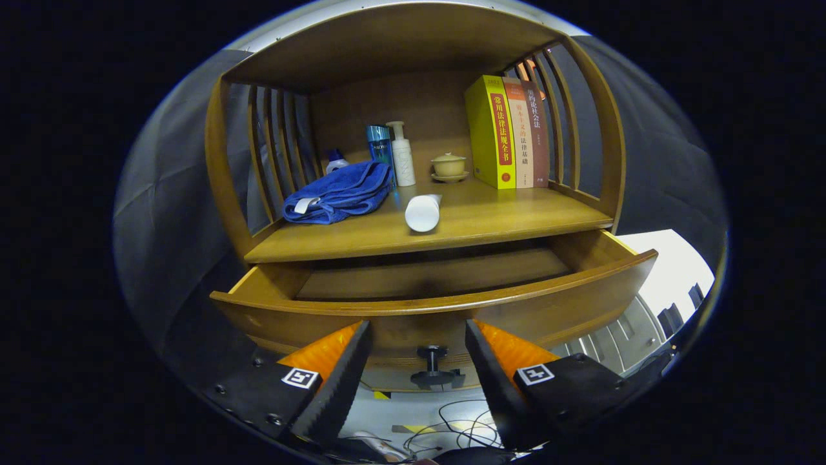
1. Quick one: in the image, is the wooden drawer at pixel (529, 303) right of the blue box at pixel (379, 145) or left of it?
right
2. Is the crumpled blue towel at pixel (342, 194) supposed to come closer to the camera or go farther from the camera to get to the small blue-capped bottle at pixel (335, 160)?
farther
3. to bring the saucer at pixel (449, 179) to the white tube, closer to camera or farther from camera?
closer
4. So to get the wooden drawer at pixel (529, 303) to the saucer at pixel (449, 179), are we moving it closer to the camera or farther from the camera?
farther
